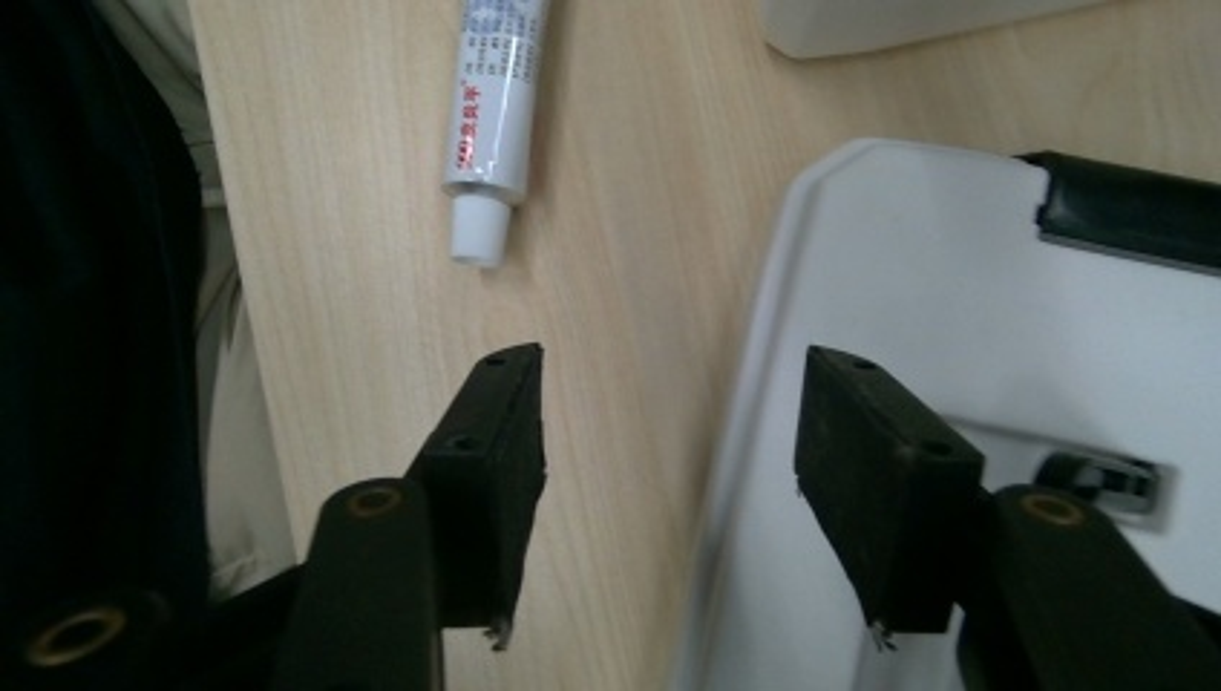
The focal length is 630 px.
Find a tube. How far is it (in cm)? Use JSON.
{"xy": [485, 73], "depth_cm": 16.0}
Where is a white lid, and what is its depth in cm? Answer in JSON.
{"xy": [482, 211], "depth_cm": 16.1}
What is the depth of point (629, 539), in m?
0.172
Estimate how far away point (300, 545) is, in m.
0.177
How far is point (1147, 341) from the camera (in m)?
0.139
